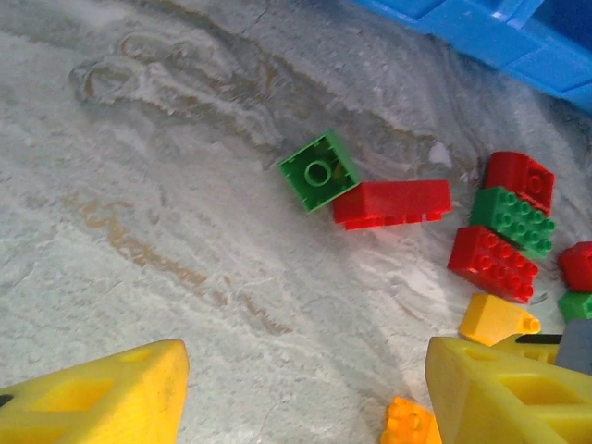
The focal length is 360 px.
If someone meant to list the small green brick seen at (321,171) and the glossy red plastic brick seen at (484,259) from left to right but mistakenly went right to left, which would they name first, the small green brick seen at (321,171) or the glossy red plastic brick seen at (484,259)? -> The glossy red plastic brick.
To put a marker next to the small green brick seen at (321,171) on the side farthest from the small orange plastic brick seen at (492,319), should it go on the right or left of the small green brick seen at (321,171) in the photo? -> Left.
If the goal is to get the glossy red plastic brick seen at (484,259) nearer the photo's vertical midline, should I tap its right or left side? -> Right.
